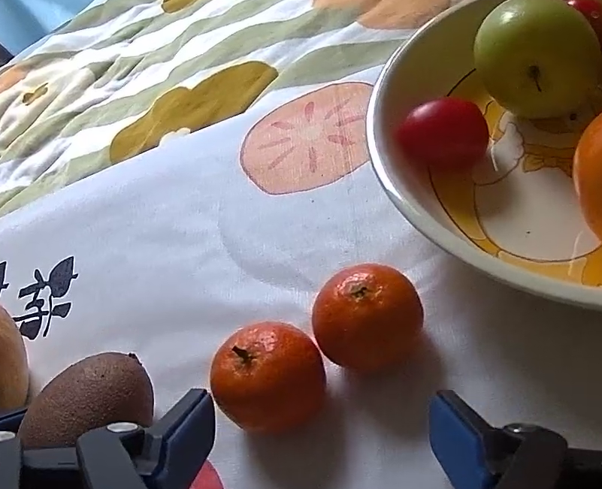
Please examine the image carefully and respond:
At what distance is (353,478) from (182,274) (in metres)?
0.131

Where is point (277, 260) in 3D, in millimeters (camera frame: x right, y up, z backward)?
(-10, -7, -243)

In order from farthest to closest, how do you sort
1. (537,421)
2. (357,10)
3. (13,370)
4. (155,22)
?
(155,22)
(357,10)
(13,370)
(537,421)

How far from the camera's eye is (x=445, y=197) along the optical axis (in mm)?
218

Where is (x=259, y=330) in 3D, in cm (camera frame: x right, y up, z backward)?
(-1.4, -2.9, -18.6)

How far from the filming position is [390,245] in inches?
8.82

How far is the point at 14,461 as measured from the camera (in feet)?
0.254

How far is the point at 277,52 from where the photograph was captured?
73.0 centimetres

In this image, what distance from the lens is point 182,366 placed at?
224mm

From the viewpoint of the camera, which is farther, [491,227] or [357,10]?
[357,10]

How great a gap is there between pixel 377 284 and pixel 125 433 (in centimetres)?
10.3

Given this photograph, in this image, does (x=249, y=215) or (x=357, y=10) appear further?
(x=357, y=10)

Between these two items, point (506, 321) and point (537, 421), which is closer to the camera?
point (537, 421)

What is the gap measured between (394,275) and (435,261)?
0.035 meters

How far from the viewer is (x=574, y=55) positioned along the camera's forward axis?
196 millimetres

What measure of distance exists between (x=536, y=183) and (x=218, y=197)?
0.155m

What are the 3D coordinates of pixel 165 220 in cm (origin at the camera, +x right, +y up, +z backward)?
(-7.1, 1.3, -29.0)

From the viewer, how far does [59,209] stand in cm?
34.2

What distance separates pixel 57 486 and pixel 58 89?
1032 millimetres

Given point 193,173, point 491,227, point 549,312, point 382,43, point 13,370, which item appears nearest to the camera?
point 549,312

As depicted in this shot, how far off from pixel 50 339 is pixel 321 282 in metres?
0.147

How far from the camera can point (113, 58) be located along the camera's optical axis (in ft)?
3.210

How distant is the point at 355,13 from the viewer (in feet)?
2.396
